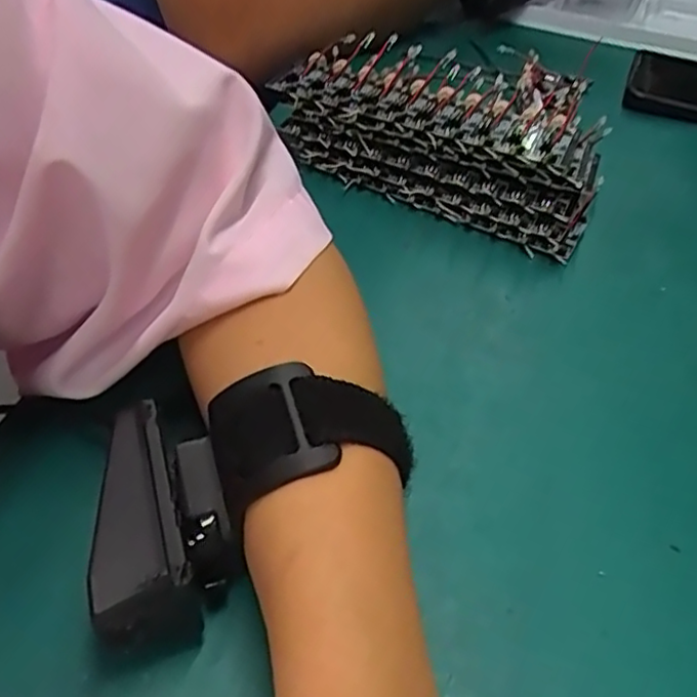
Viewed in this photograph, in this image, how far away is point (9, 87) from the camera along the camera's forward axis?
176mm

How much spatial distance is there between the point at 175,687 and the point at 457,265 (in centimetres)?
23.0

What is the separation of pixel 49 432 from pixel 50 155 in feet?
0.372

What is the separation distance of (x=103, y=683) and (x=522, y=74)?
0.455m

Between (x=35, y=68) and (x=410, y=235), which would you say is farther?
(x=410, y=235)

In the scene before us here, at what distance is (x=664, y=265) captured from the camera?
1.081ft

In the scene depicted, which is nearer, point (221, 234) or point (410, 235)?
point (221, 234)

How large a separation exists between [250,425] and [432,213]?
0.210 meters

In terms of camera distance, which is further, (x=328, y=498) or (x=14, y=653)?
(x=14, y=653)

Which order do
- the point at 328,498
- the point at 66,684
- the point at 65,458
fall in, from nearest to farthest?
1. the point at 328,498
2. the point at 66,684
3. the point at 65,458

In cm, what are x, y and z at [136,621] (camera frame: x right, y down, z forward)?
(-5.6, 7.2, 17.9)

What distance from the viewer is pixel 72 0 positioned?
0.193m

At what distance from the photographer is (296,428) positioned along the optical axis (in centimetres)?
17.8

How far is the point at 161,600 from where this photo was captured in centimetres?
17.6

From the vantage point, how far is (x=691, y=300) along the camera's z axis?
1.075 ft

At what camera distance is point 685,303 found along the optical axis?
32.5 cm

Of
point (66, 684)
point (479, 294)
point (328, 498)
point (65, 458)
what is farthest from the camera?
point (479, 294)

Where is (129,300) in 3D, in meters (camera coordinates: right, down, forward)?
(-0.067, -0.015, 0.208)

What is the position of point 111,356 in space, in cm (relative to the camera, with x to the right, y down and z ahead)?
(-7.8, 0.3, 22.3)

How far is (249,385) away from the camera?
0.188m

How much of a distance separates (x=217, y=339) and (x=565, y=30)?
469 millimetres

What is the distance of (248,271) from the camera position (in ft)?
0.680

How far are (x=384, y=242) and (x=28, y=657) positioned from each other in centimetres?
24.5
